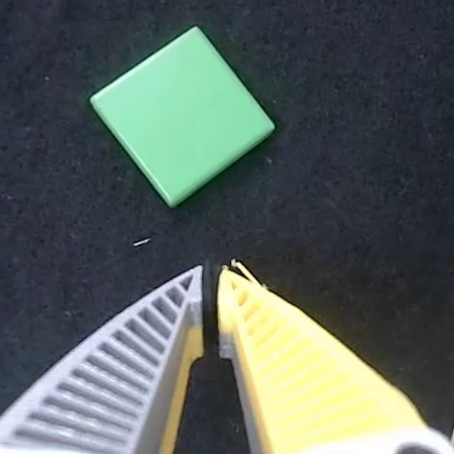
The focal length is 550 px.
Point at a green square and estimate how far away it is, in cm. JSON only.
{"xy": [182, 116], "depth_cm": 14.4}
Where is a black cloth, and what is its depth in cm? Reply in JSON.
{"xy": [12, 13], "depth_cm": 14.9}
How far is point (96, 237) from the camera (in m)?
0.145
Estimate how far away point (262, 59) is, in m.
0.155
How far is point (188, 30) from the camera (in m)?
0.147
